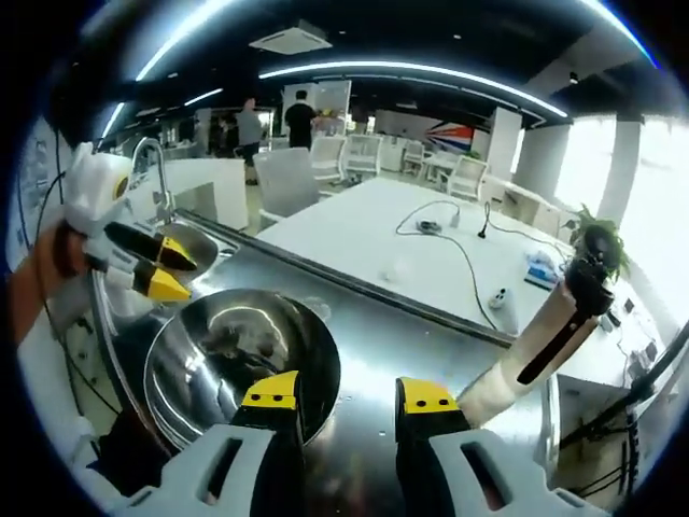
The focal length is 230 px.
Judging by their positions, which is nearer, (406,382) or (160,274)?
(406,382)

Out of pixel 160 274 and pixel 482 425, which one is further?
pixel 482 425

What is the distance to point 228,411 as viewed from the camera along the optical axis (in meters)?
0.175

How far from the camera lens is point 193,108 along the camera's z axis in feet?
11.359

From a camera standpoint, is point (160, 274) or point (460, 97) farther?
point (460, 97)

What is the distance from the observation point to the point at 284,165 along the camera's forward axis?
128.0 cm

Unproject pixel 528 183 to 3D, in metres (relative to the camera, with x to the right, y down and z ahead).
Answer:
(4.077, -1.958, 3.989)

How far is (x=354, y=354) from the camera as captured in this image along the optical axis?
296 millimetres

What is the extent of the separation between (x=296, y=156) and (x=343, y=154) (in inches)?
51.74

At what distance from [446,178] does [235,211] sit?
2.536 m

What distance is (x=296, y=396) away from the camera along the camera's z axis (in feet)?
0.268

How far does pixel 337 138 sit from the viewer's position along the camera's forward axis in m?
2.239

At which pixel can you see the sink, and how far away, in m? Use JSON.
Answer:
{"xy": [190, 242], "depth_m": 0.508}

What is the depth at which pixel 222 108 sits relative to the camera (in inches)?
144.16

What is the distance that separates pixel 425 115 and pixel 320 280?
5.755 m

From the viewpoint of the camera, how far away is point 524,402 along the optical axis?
0.227 m

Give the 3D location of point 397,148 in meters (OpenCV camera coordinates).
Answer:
(1.055, -2.952, 5.084)

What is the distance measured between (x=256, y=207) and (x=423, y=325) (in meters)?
2.927
